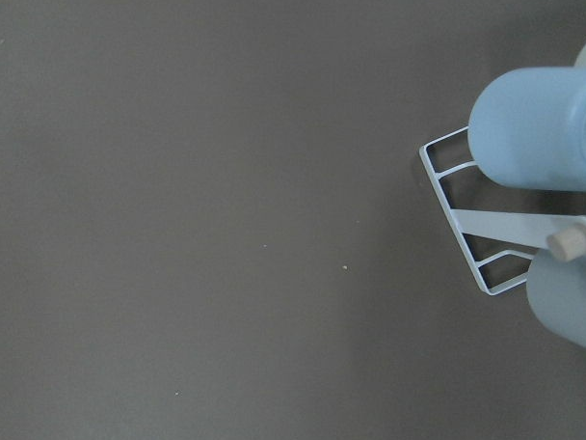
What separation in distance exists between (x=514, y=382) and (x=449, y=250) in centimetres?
12.4

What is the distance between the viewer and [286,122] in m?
0.363

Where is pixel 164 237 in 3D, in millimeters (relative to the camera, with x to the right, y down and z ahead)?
(-104, 14, 363)

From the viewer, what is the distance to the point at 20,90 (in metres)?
0.357

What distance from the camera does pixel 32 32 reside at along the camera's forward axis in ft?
1.165

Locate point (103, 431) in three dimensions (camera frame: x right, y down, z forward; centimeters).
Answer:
(-15.6, 17.4, 36.6)

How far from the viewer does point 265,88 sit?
0.364 meters

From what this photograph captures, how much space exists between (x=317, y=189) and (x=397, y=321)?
12.6cm

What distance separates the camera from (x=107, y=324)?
364mm

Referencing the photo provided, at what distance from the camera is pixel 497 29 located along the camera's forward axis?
0.359 m

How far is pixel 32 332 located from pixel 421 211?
332mm

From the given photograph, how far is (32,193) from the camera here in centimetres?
36.1

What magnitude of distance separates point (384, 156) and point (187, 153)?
159 millimetres

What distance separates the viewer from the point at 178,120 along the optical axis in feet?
1.191

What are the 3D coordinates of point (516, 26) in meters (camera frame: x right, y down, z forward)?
(0.178, -0.155, 0.359)

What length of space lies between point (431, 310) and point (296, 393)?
129 millimetres

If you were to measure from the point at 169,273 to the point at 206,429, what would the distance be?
0.132 meters

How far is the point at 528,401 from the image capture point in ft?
1.219
